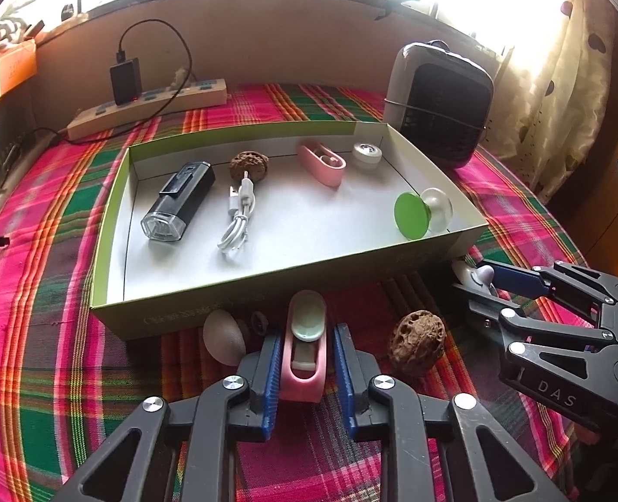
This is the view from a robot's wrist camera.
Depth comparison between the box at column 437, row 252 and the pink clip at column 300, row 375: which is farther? the box
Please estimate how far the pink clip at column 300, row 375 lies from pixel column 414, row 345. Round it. 2 inches
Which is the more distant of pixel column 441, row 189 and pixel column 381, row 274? pixel column 441, row 189
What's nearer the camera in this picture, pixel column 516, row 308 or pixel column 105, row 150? pixel column 516, row 308
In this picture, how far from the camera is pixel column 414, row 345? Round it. 4 inches
